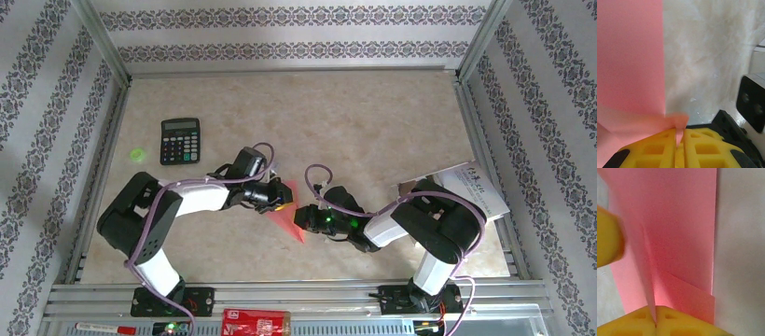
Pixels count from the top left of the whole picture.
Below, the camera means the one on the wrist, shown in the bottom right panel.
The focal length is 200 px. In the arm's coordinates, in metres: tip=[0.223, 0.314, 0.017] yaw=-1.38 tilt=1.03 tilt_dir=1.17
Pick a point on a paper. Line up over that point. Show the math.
Paper: at (669, 192)
Spot straight below the gripper: (669, 313)
Offset right in the image: about 0.002 m
Offset up in the image: about 0.059 m
Image right, in the arm's axes = (cos(yaw), sin(yaw)) = (cos(-1.38), sin(-1.38)) = (0.190, -0.982)
Image up, in the arm's axes = (-sin(yaw), cos(yaw)) = (0.982, 0.190)
Move = offset right * image right + offset up * image up = 0.002 * (0.190, -0.982) + 0.059 * (0.982, 0.190) = (0.058, 0.009) m
New position = tip + move = (0.223, 0.314) + (0.058, 0.009) = (0.281, 0.323) m
Length of the move = sqrt(0.058^2 + 0.009^2) = 0.059 m
Already lined up (within 0.02 m)? 0.059 >= 0.02, so no
